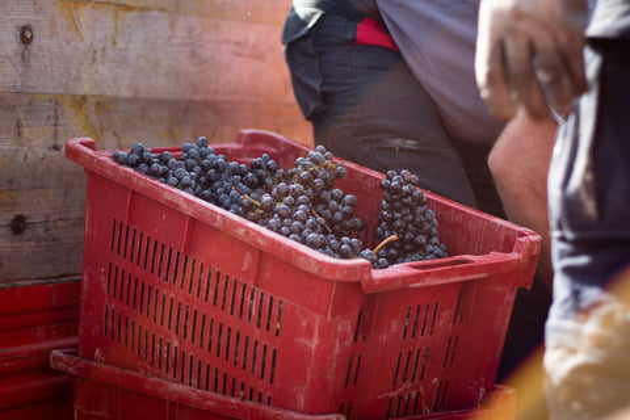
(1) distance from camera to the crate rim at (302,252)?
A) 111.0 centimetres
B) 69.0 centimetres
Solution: A) 111.0 centimetres
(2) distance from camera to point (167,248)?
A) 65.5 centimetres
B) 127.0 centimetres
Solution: B) 127.0 centimetres
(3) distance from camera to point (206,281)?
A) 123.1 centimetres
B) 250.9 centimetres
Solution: A) 123.1 centimetres
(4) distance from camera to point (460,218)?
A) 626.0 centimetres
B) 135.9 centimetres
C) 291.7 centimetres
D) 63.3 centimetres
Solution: B) 135.9 centimetres
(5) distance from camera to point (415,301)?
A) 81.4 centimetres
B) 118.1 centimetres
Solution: B) 118.1 centimetres
